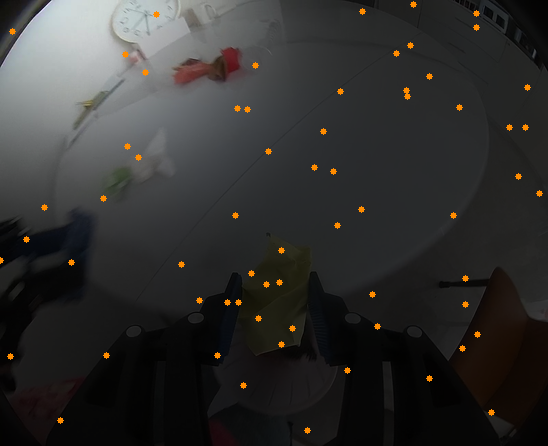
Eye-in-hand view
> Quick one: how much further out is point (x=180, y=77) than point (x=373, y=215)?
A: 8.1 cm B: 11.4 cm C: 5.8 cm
B
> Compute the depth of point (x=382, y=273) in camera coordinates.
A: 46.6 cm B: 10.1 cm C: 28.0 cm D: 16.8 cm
D
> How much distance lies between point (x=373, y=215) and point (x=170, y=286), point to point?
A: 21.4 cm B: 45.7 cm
A
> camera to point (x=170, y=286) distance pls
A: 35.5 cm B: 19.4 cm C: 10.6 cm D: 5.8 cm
B
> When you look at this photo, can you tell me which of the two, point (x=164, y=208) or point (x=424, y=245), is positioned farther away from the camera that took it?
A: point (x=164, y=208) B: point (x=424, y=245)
A
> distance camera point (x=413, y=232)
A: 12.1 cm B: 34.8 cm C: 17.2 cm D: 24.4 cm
C
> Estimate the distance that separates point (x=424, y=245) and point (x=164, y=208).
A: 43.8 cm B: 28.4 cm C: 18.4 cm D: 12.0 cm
B
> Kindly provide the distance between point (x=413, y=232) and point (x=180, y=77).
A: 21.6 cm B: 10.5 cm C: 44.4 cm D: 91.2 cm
C
